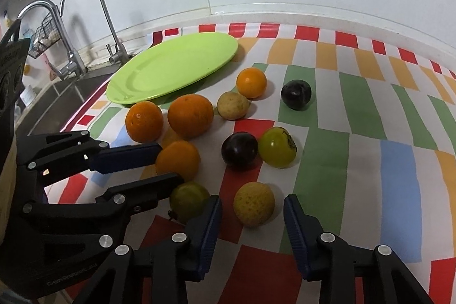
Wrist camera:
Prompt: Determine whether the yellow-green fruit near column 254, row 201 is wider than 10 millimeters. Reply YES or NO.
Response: YES

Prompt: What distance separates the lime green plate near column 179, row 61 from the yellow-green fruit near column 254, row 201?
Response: 267 millimeters

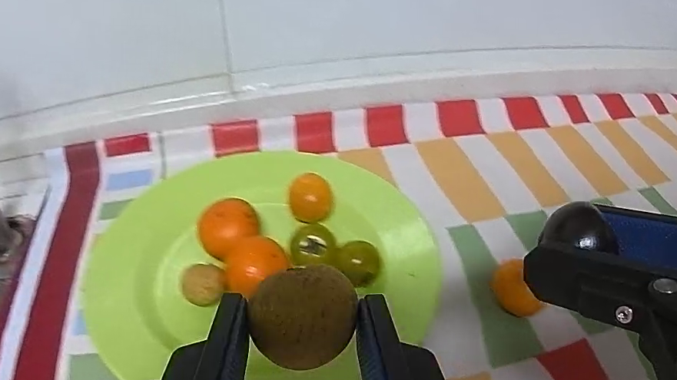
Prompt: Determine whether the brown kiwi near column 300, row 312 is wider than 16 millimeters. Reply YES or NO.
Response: YES

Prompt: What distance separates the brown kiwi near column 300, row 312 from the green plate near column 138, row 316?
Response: 178 millimeters

